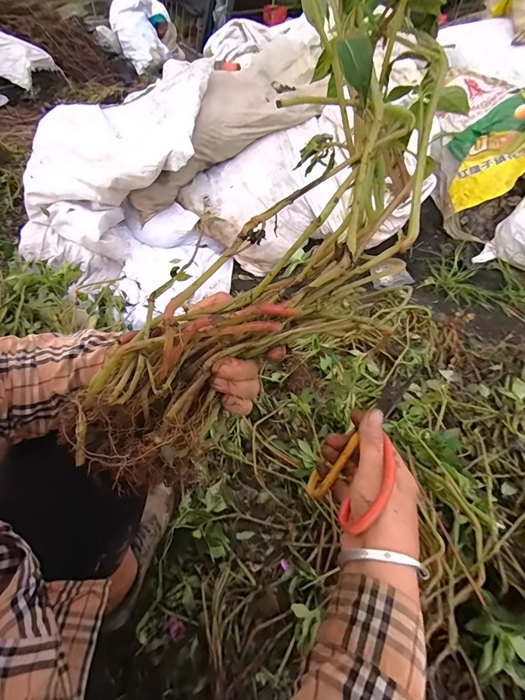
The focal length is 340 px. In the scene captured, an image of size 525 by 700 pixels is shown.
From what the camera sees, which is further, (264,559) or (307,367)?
(307,367)

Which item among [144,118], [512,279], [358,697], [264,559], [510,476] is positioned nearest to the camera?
[358,697]

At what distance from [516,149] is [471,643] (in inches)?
54.02

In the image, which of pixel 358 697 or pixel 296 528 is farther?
pixel 296 528

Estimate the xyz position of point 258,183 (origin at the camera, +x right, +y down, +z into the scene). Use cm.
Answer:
(-2.9, -56.8, 108.5)

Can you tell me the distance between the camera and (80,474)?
414 millimetres

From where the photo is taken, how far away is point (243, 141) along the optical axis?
108.4 cm

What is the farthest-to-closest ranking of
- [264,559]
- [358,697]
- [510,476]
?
[510,476] > [264,559] > [358,697]

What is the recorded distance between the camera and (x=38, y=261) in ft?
3.332

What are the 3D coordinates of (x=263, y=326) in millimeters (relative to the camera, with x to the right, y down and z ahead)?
(-4, -20, 251)

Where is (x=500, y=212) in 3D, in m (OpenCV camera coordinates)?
(0.792, -0.491, 1.245)

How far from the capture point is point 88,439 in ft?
0.890

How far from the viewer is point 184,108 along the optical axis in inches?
38.92

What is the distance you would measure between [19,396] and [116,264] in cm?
85.7

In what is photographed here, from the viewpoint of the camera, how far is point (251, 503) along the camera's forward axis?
72.4 cm

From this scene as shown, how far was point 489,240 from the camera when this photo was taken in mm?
1264

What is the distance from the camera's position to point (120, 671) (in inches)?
22.03

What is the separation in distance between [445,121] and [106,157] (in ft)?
4.216

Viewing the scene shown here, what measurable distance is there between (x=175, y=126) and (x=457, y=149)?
103.0 cm

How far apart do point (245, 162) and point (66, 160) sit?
2.044 feet

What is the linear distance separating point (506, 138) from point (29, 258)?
1.679m

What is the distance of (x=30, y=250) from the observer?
3.345 feet
